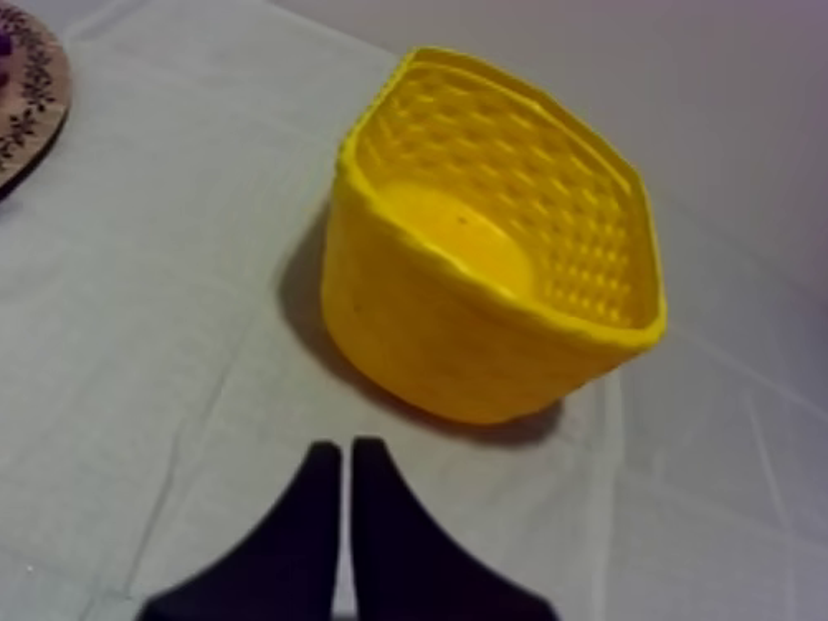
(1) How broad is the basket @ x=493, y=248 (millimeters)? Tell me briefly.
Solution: Width-wise, the basket @ x=493, y=248 comes in at 157 millimeters.
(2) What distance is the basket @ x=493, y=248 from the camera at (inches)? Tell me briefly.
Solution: The basket @ x=493, y=248 has a depth from the camera of 17.2 inches.
